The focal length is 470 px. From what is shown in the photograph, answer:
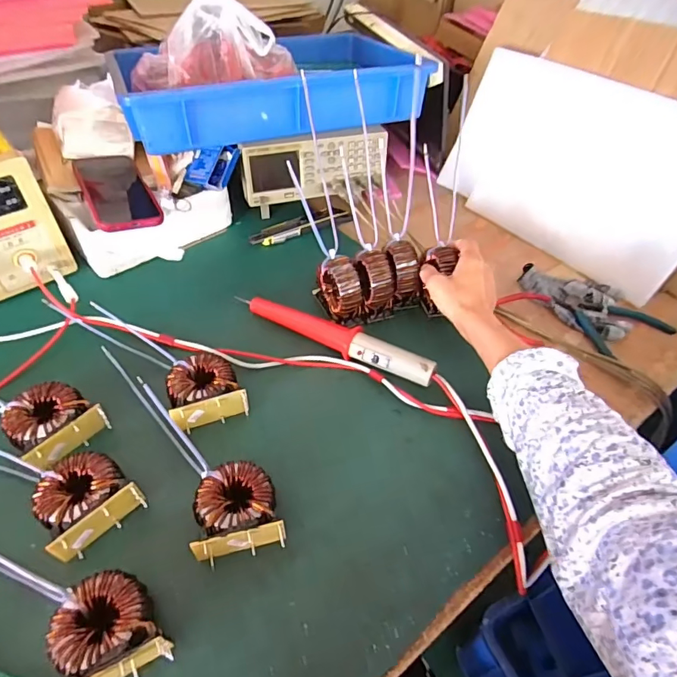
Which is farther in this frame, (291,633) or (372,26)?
(372,26)

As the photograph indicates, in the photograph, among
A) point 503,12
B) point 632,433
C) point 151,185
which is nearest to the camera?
point 632,433

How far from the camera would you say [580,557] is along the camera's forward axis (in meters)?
0.33

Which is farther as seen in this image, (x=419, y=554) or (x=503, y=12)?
(x=503, y=12)

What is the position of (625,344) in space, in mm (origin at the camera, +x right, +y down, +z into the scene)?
(366, 8, 597)

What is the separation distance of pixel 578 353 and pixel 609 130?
0.30 metres

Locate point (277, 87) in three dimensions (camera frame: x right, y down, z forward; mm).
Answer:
(-76, -313, 583)

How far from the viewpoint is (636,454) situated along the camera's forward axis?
1.086 ft

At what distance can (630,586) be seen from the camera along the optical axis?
264 millimetres

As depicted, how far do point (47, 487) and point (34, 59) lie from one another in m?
0.65

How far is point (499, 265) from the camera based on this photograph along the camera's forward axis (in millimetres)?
672

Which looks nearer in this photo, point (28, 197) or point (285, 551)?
point (285, 551)

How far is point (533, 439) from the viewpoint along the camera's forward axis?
395 mm

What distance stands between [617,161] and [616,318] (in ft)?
0.68

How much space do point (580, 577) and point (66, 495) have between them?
16.31 inches

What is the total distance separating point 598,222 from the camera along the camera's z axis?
641 mm

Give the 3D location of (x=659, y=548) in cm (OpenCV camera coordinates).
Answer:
(18.1, 11.8, 26.3)

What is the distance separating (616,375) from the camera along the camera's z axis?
55.6 cm

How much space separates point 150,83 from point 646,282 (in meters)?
0.70

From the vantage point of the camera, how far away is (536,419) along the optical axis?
1.296ft

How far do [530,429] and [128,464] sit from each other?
379mm

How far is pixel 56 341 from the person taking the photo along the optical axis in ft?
1.75

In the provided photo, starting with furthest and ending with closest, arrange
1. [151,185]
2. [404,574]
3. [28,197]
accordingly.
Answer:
[151,185]
[28,197]
[404,574]
